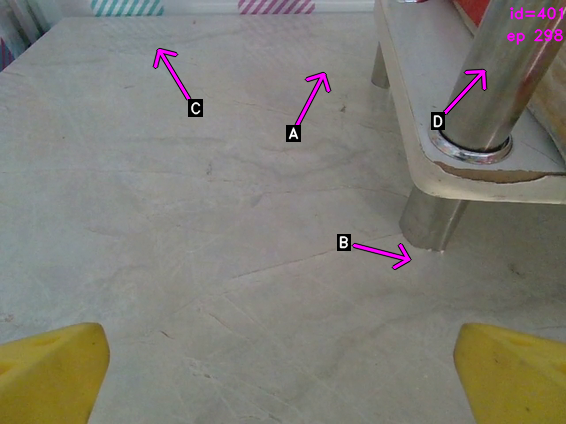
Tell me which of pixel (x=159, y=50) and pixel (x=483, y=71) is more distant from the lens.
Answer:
Pixel (x=159, y=50)
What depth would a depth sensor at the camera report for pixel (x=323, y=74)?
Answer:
Approximately 300 mm
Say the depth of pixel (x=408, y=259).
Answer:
Approximately 176 mm
